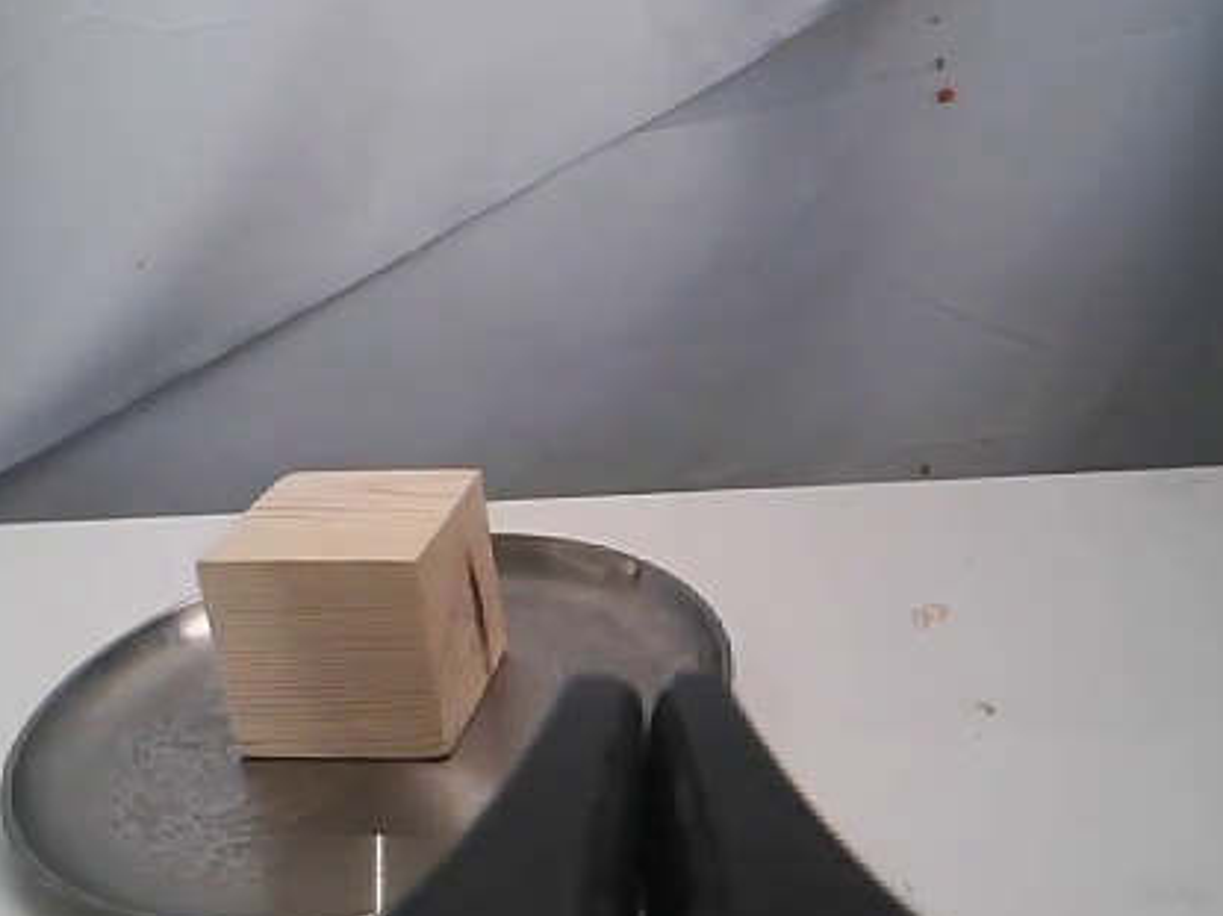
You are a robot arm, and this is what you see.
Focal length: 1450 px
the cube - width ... 11.2 cm
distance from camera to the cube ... 49.1 cm
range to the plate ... 50.7 cm
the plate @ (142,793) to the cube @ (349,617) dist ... 9.8 cm
